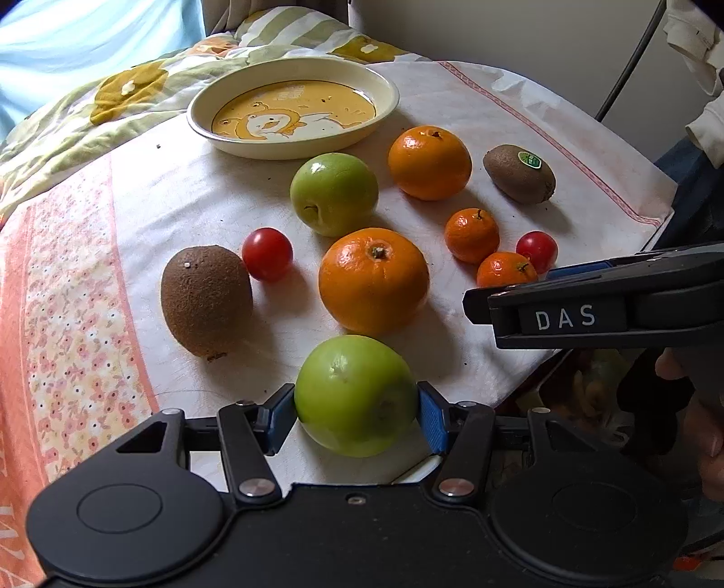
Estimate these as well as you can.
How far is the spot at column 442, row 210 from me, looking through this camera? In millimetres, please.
Approx. 243 millimeters.
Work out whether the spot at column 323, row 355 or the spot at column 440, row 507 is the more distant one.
The spot at column 323, row 355.
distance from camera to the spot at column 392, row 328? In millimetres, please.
Approx. 174 millimeters.
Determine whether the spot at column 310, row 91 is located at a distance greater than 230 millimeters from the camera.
Yes.
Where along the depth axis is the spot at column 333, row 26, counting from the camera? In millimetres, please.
Approx. 800 millimeters.
